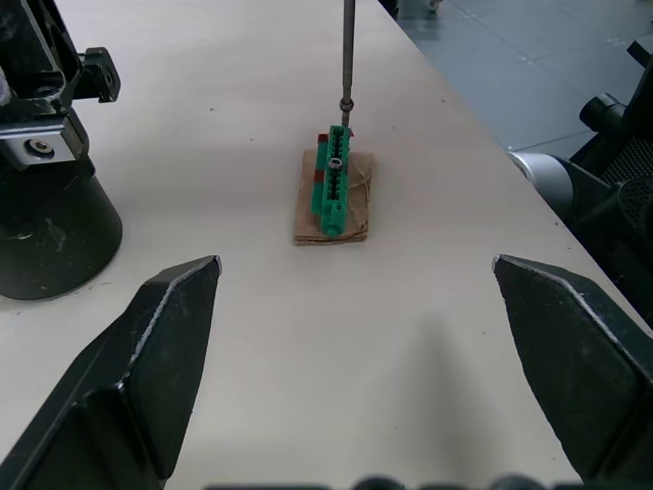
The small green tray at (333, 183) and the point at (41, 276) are four inches apart.
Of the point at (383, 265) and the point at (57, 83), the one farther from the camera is the point at (383, 265).
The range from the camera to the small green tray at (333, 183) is six inches.
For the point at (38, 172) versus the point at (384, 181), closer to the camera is the point at (38, 172).
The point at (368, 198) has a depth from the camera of six inches.
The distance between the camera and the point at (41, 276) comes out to five inches.
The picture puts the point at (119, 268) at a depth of five inches.
